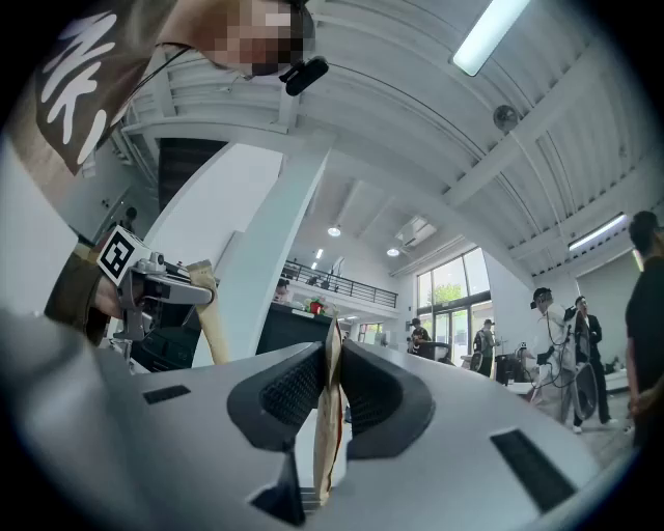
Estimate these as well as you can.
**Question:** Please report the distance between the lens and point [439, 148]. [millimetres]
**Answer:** Approximately 1138mm.

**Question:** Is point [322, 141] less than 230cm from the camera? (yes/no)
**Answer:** Yes.

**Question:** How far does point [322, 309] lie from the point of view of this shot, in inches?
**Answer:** Approximately 37.4in.

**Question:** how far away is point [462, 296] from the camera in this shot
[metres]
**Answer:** Approximately 4.424m.

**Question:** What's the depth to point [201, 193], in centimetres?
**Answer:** Approximately 104.5cm.

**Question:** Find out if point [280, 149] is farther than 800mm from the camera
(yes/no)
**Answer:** Yes.

